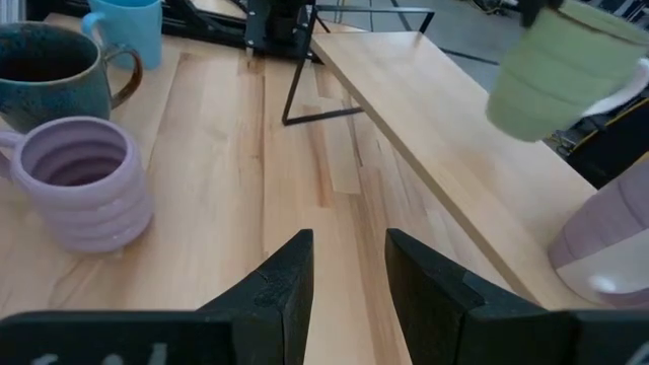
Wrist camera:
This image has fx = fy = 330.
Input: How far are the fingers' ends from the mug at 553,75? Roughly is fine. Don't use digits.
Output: twenty-six centimetres
